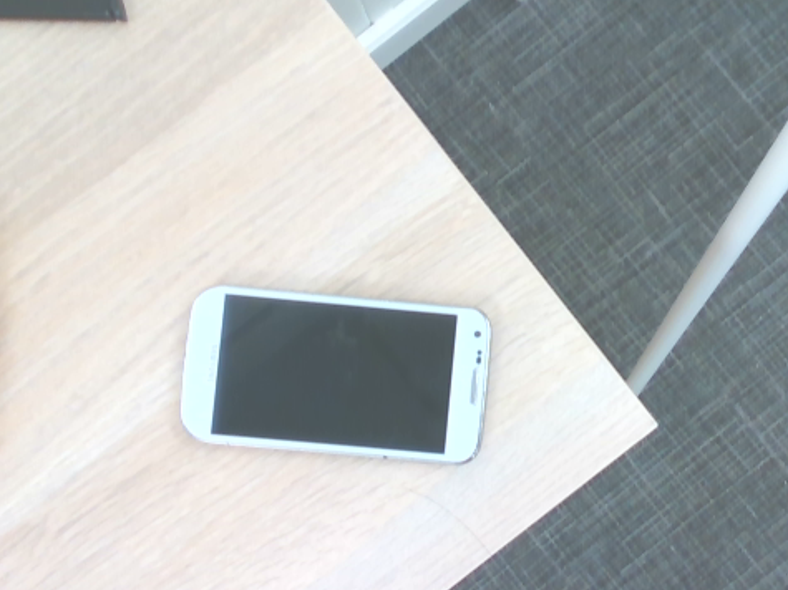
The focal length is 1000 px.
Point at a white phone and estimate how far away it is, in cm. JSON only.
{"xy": [335, 372], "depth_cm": 43.6}
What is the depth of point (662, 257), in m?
1.193
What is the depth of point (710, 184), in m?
1.197
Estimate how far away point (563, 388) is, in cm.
44.3
